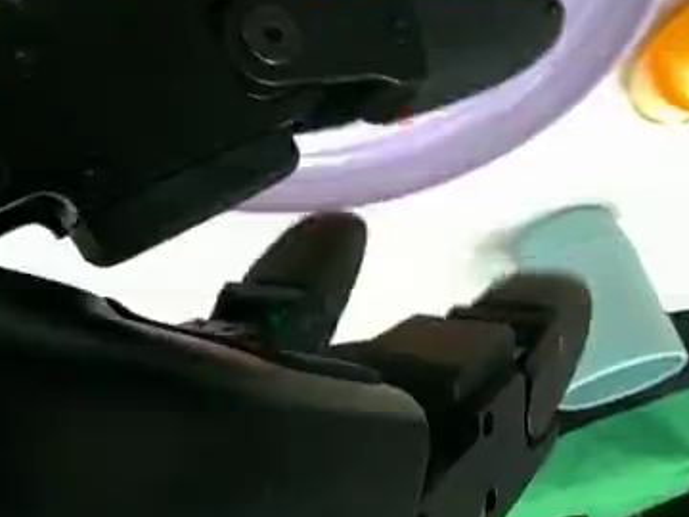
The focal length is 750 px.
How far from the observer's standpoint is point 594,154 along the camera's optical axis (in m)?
0.359

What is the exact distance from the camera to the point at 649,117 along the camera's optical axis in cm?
30.7

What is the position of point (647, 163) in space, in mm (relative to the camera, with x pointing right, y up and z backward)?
(160, 50, -379)

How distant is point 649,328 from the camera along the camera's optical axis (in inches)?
14.85

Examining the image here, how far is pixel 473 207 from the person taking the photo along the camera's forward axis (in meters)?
0.381

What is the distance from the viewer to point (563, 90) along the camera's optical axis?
0.268m

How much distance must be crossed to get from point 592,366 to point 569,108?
0.526 feet

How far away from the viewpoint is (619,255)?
15.55 inches

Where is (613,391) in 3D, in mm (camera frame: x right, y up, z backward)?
(154, -77, -417)

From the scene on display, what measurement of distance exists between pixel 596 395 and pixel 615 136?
6.04 inches

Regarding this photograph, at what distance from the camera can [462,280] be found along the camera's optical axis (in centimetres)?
46.0

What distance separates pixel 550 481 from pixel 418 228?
0.541 m

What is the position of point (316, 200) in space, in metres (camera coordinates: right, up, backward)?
(-0.010, 0.023, -0.299)

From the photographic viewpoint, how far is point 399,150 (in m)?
0.295

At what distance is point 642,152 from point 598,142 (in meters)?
0.034

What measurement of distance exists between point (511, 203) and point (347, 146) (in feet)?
0.428

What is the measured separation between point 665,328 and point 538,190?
10.0cm

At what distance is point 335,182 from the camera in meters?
0.298
